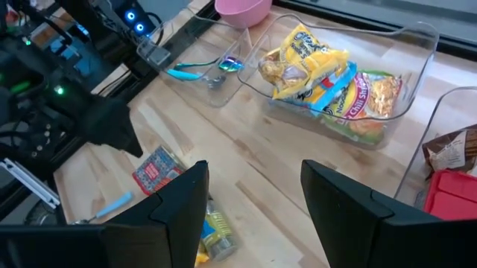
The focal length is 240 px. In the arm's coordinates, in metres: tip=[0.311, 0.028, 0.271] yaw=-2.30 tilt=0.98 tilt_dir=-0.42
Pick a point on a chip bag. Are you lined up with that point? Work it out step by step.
Chip bag: at (303, 62)
Going straight down, the gripper lands at: (330, 246)
Error right in the image ~ 0.019 m, after correcting for the viewing angle (in raw pixels, the point is left of the landing spot)
Error up in the image ~ 0.234 m
Image right, in the arm's axes = (cos(yaw), sin(yaw)) = (cos(-2.30), sin(-2.30)) = (-0.666, -0.746)
Image up, in the arm's axes = (-sin(yaw), cos(yaw)) = (0.746, -0.666)
Move = error right * image right + error up * image up = 0.019 * (-0.666, -0.746) + 0.234 * (0.746, -0.666) = (0.162, -0.170) m
New position = tip + move = (0.311, 0.028) + (0.162, -0.170) = (0.473, -0.142) m
Length of the move = sqrt(0.162**2 + (-0.170)**2) = 0.235 m
Lined up (within 0.02 m)? 0.235 >= 0.02, so no
